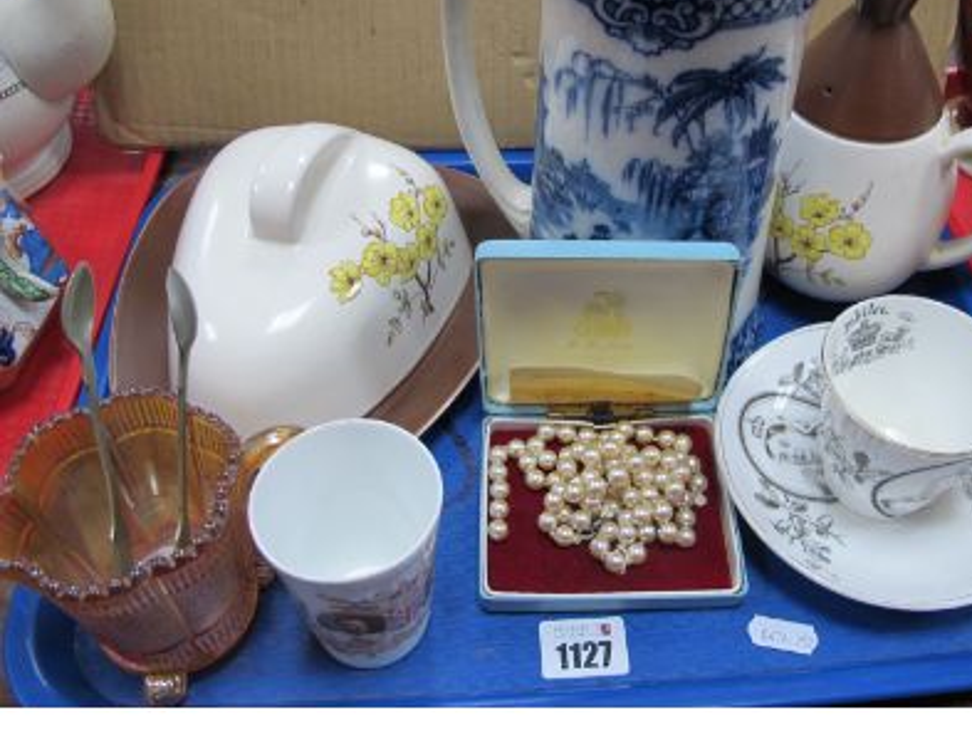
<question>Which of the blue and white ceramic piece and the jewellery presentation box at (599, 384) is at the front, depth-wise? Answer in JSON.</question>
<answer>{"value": "blue and white ceramic piece"}</answer>
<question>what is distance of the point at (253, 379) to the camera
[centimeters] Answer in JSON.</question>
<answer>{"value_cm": 67.4}</answer>
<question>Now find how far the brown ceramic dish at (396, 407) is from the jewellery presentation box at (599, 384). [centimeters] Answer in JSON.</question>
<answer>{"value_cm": 9.0}</answer>
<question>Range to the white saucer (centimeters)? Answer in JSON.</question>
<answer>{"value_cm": 68.7}</answer>
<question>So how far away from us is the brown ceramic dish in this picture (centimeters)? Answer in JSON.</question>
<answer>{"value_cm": 72.3}</answer>
